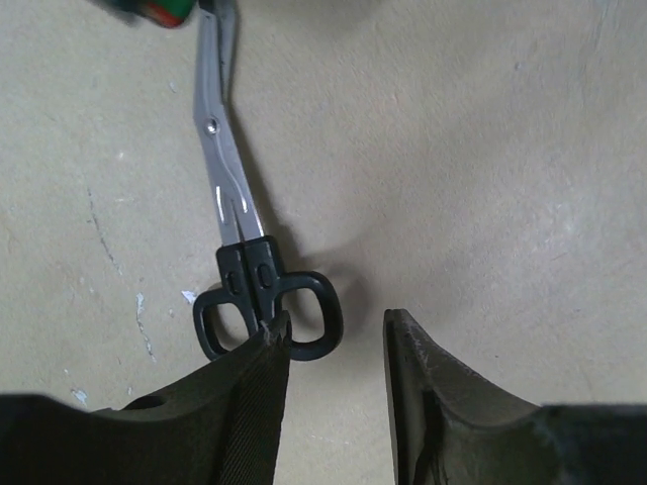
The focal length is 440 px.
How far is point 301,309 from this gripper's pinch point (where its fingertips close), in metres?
0.034

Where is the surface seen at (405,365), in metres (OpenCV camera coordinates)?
(0.021, 0.031, 0.109)

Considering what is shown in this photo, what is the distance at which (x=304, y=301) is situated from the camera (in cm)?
17.6

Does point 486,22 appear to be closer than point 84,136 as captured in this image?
Yes

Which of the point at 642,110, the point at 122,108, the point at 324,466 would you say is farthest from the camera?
the point at 324,466

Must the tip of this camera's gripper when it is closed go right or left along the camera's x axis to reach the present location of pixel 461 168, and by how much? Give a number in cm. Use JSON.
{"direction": "right", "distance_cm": 4.3}

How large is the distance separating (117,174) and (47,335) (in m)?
0.079

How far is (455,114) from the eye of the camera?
0.503 feet

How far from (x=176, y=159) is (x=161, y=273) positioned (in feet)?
0.152

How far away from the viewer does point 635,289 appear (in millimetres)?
157

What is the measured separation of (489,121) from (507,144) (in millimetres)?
11

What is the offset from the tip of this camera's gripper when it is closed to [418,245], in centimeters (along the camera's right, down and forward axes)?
(2.9, -2.5, 1.7)

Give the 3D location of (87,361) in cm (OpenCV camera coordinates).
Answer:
(-10.1, 5.1, 19.6)

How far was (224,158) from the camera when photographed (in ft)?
0.542

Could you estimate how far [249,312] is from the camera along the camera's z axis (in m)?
0.167

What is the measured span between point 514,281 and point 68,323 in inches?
7.28

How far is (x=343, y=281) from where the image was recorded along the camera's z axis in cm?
17.2

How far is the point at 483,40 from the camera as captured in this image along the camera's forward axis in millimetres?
147

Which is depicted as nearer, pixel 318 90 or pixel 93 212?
pixel 318 90

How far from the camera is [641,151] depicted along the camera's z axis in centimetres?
14.6

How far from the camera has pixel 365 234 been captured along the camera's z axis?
0.167 m

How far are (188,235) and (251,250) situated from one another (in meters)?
0.030

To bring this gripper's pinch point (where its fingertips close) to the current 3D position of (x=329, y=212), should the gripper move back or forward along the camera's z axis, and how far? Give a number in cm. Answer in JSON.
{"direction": "forward", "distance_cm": 2.0}

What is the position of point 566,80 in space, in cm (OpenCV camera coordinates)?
(8.6, -5.8, 14.5)

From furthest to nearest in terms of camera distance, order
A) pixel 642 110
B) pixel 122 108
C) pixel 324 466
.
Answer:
pixel 324 466 > pixel 122 108 > pixel 642 110

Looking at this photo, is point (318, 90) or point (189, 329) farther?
point (189, 329)
